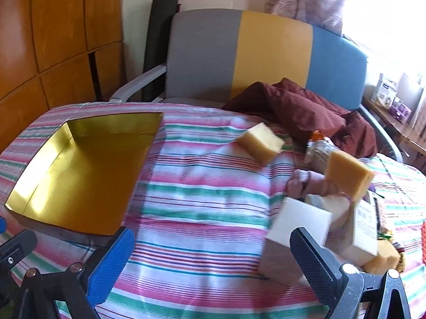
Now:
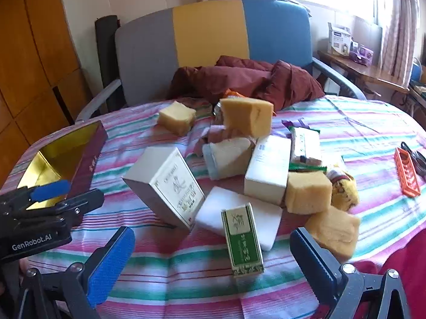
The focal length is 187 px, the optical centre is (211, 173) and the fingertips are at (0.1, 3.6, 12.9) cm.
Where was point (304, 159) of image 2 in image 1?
[378, 227]
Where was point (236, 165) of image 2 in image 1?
[335, 224]
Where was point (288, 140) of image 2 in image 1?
[370, 205]
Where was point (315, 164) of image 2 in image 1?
[384, 232]
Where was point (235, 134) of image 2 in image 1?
[333, 188]
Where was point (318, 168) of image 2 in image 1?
[386, 236]
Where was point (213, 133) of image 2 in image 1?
[314, 181]
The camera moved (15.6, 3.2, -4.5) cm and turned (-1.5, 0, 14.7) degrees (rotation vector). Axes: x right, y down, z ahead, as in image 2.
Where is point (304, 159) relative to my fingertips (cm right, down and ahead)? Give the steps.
Match in image 1: (378, 227)
Lens distortion: too large to triangulate
Depth ~ 25.2 cm
Right of the camera ~ 13.6 cm
Down from the camera ~ -2.1 cm
From the fingertips = (right, down, depth) - fingertips = (13.6, -2.1, 25.2) - (0.1, 3.6, 12.9) = (13.5, -5.7, 12.3) cm
If I closed now, would that point be between the fingertips? no
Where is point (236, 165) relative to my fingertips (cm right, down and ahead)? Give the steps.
Match in image 1: (335, 224)
Lens distortion: too large to triangulate
Depth ~ 27.9 cm
Right of the camera = (x - centre x) * depth / focal length = (236 - 211) * 27.9 / 187 = 3.7 cm
Down from the camera = (y - centre y) * depth / focal length = (165 - 173) * 27.9 / 187 = -1.2 cm
From the fingertips = (right, down, depth) - fingertips = (3.7, -1.2, 27.9) - (0.1, 3.6, 12.9) = (3.6, -4.8, 15.0) cm
If I closed now, would that point be between the fingertips? no
